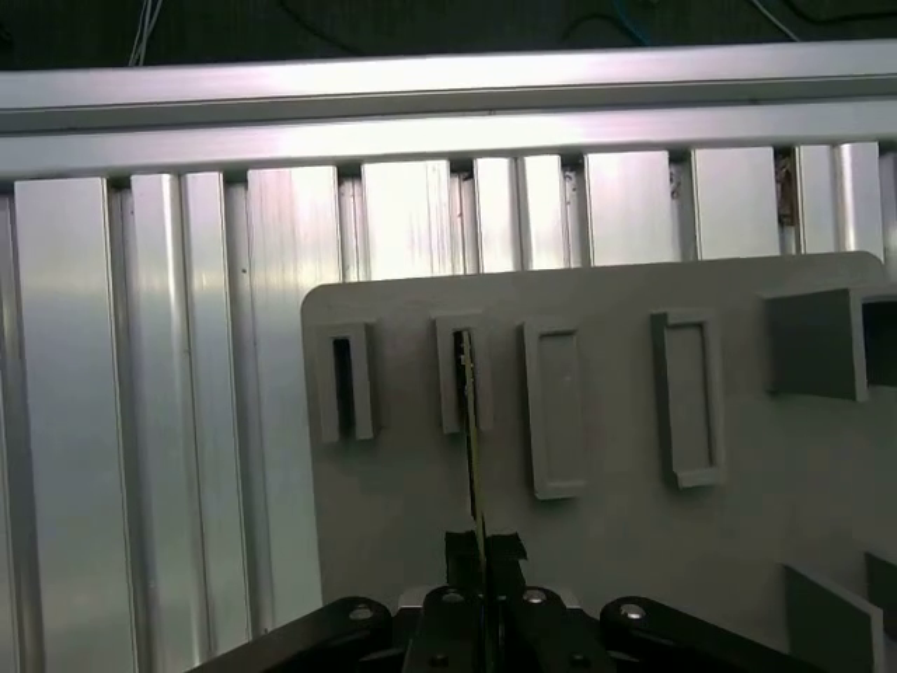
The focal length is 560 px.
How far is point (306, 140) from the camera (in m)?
0.19
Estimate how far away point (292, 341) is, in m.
0.19
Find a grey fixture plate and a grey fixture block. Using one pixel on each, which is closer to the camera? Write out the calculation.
Grey fixture plate: at (792, 490), depth: about 19.3 cm
Grey fixture block: at (833, 337), depth: about 16.6 cm
Comparison: 16.6 < 19.3
Closer to the camera: grey fixture block
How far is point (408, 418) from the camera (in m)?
0.19
